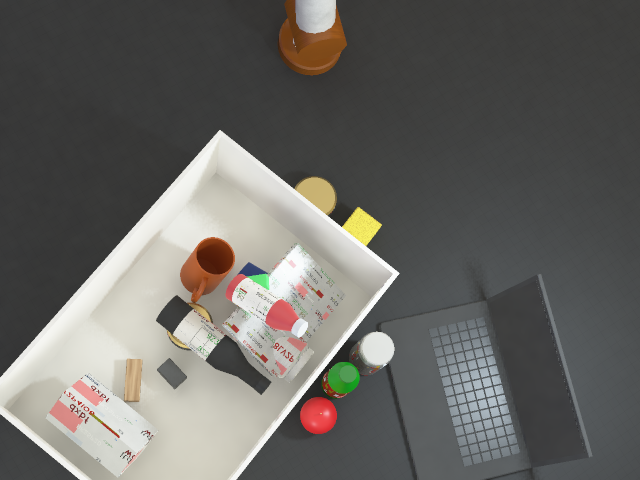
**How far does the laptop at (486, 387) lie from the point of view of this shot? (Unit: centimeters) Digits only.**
213

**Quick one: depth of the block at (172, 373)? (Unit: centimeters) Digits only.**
204

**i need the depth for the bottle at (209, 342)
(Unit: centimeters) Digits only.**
200

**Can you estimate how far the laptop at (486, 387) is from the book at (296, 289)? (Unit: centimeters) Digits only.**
41

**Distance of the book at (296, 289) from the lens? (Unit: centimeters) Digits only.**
205

